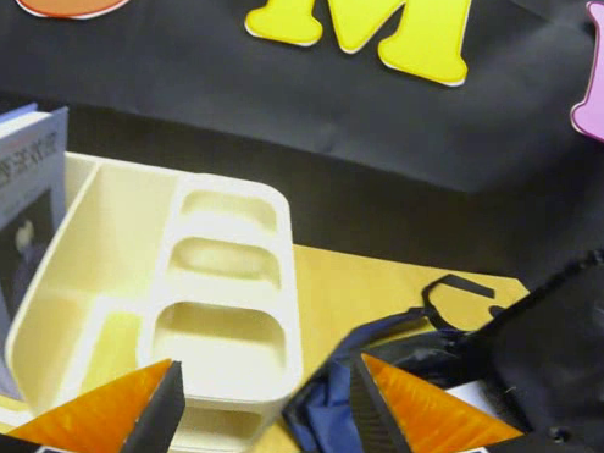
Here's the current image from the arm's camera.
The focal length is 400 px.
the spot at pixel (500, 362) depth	13 inches.
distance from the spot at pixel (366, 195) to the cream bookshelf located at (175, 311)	17 inches.
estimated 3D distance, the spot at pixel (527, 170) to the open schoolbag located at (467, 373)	17 inches.
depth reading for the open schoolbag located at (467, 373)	15 inches.
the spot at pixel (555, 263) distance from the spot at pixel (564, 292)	21 inches.
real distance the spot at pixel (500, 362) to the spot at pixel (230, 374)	11 inches.
